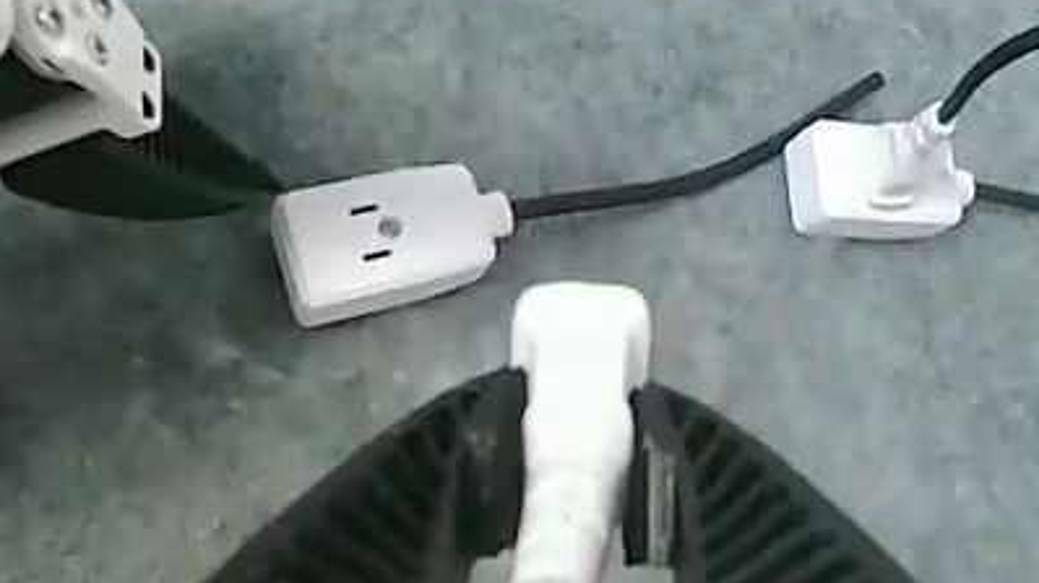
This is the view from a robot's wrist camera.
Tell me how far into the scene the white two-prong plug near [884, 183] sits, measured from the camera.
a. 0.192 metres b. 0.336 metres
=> b
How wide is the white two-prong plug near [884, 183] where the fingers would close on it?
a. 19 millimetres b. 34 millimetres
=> b
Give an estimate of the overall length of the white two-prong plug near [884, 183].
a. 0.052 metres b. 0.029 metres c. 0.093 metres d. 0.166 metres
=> a
